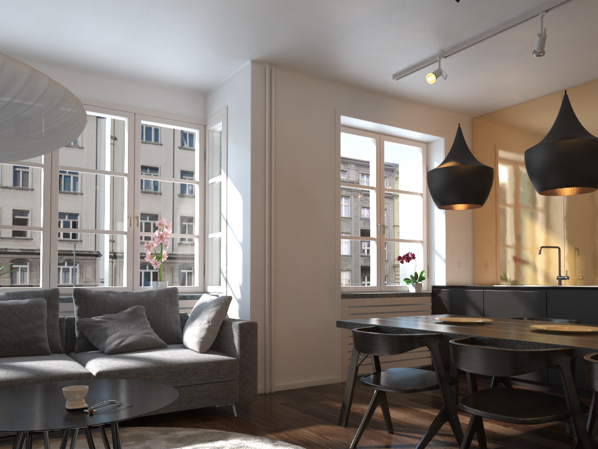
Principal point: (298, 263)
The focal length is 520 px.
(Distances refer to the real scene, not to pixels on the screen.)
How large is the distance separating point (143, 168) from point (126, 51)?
5170 cm

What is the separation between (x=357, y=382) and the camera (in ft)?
15.6

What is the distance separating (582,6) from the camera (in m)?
3.49

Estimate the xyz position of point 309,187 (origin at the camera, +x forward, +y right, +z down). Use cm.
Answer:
(464, 9, -68)

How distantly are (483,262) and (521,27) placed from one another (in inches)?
104

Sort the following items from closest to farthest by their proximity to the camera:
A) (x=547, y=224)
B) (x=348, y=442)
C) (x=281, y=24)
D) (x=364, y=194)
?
(x=348, y=442) → (x=281, y=24) → (x=547, y=224) → (x=364, y=194)

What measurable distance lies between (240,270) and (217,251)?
25.8 metres

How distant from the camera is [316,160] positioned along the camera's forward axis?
15.4 feet

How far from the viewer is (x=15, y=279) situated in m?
51.8

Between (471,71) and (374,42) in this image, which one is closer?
(374,42)

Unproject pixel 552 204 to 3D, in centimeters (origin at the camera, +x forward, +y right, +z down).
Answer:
(508, 250, -58)

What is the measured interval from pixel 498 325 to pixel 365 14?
2.28 m

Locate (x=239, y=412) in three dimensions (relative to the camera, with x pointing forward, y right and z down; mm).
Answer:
(3689, -423, 1064)

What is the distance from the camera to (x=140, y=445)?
2.91 metres

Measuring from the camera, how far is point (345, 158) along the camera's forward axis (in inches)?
2350

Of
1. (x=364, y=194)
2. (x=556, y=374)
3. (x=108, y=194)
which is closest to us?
(x=556, y=374)

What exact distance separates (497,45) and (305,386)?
3.21m

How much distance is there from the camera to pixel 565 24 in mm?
3735

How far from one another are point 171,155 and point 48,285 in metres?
51.9

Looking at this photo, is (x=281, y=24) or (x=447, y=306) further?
(x=447, y=306)

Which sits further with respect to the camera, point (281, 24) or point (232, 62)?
point (232, 62)

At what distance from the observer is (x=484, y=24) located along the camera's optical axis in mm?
3736

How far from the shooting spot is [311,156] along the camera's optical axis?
15.3 ft
